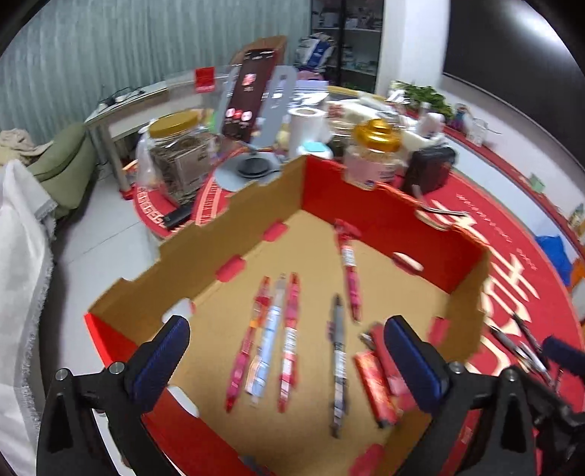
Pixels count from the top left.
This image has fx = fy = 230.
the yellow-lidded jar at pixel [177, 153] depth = 38.2 centimetres
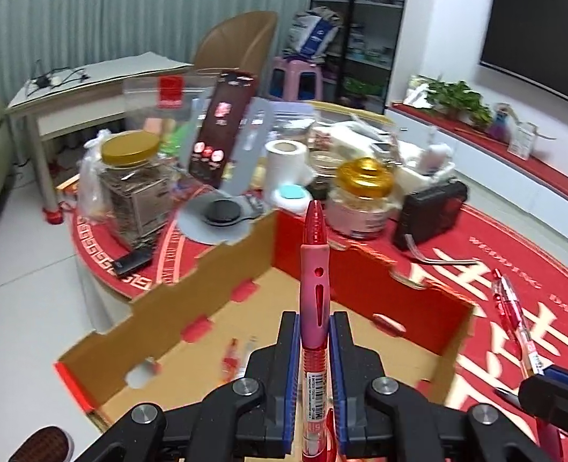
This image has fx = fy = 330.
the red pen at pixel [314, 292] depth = 11.9 centimetres
